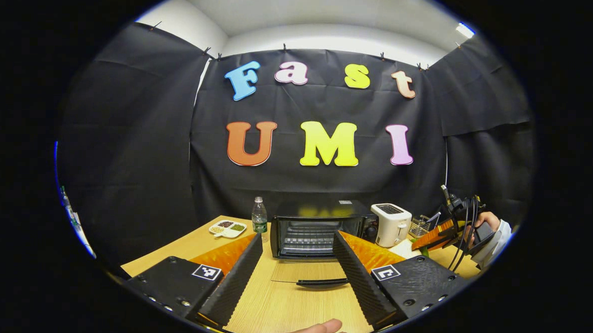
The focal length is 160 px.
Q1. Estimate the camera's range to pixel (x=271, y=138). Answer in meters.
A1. 0.950

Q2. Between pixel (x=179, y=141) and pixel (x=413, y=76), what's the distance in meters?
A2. 1.786

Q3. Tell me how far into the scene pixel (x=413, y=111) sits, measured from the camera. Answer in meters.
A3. 0.832

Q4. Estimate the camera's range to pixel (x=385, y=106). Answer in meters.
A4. 0.903

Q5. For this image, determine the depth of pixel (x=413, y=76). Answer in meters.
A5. 0.827

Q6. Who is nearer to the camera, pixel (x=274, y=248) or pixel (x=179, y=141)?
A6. pixel (x=274, y=248)

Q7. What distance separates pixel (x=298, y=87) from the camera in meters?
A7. 0.966

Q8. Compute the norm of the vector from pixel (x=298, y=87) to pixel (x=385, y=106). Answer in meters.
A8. 0.613

